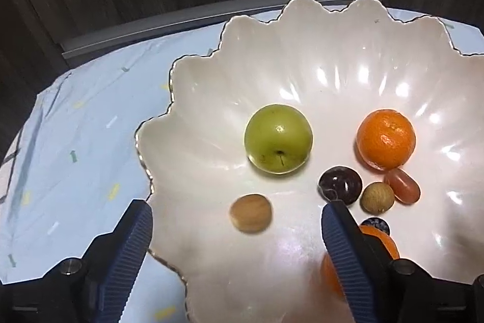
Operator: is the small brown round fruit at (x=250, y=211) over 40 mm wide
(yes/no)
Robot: no
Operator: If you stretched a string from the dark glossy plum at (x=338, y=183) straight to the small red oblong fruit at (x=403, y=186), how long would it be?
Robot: Taking depth into account, the dark glossy plum and the small red oblong fruit at (x=403, y=186) are 50 mm apart.
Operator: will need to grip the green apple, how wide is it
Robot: The real width of the green apple is roughly 47 mm.
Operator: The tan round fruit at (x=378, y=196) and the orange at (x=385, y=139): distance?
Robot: The tan round fruit at (x=378, y=196) and the orange are 41 mm apart.
